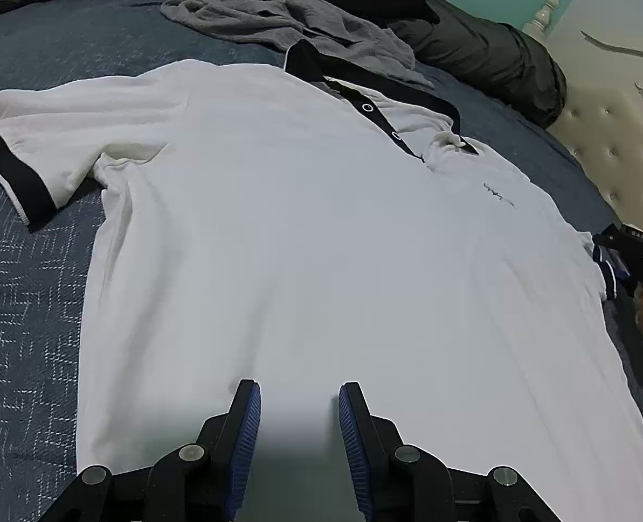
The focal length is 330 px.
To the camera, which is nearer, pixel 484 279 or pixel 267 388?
pixel 267 388

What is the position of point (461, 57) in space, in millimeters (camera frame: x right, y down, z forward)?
(391, -576, 744)

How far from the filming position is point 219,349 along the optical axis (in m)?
0.120

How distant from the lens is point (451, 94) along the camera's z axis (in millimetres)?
657

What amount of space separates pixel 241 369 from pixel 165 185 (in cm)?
9.9

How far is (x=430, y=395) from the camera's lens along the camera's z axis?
14.5 centimetres

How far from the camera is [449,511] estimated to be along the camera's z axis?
51 millimetres

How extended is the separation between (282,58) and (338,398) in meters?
0.419

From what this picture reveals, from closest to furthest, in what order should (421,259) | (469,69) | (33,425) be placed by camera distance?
(33,425)
(421,259)
(469,69)

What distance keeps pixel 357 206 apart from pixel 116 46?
1.102 ft

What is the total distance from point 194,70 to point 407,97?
0.289m

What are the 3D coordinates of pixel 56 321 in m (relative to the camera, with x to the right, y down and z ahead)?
(-0.109, 0.021, 0.104)

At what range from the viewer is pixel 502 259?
0.252m

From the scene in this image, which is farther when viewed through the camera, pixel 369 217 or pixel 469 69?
pixel 469 69

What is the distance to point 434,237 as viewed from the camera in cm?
22.2

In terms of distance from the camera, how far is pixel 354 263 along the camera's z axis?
17.5 cm

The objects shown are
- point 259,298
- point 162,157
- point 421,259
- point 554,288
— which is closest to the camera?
point 259,298

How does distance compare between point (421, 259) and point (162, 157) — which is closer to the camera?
point (162, 157)

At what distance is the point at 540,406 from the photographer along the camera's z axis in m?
0.170

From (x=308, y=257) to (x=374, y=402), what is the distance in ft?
0.248

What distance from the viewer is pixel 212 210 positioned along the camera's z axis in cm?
15.7

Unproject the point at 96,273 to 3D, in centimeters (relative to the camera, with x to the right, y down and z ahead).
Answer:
(-9.5, 0.3, 11.9)

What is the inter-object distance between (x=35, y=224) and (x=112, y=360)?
0.289ft
